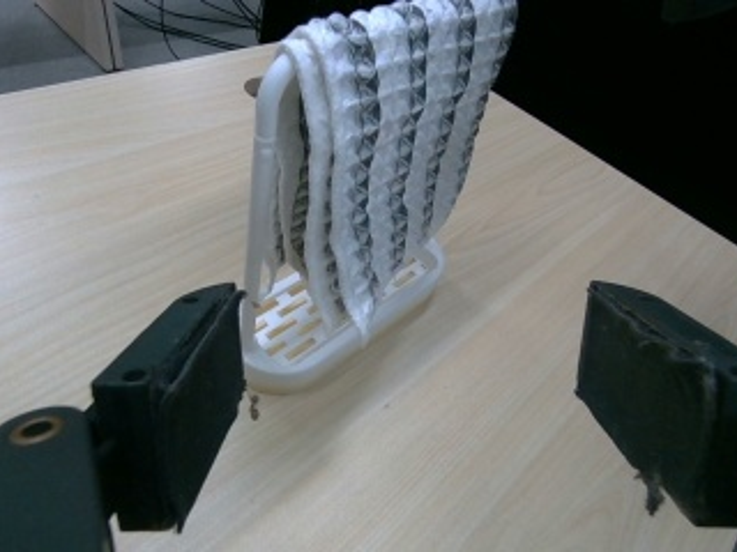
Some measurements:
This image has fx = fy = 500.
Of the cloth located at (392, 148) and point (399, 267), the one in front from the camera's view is the cloth located at (392, 148).
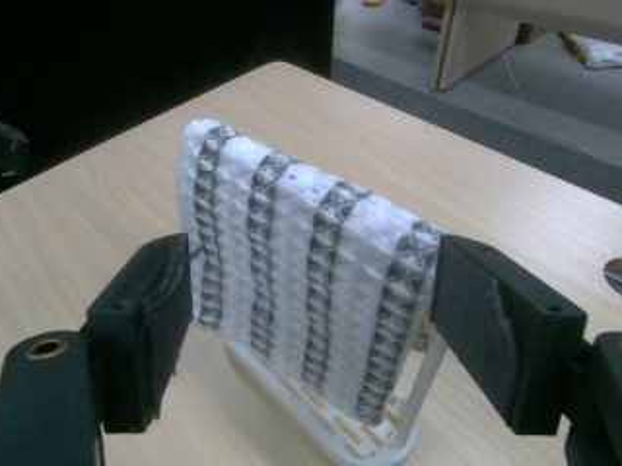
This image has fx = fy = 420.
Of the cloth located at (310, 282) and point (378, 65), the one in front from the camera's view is the cloth located at (310, 282).
